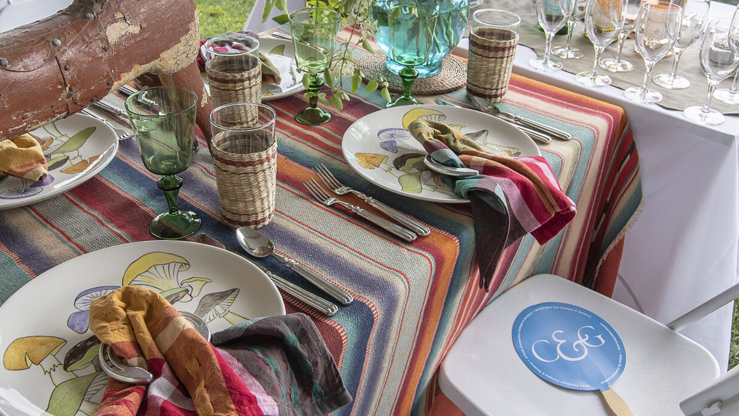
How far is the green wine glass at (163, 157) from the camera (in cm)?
93.4
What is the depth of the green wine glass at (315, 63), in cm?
124.6
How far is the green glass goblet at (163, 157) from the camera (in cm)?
93.4
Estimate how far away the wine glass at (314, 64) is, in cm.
124.6
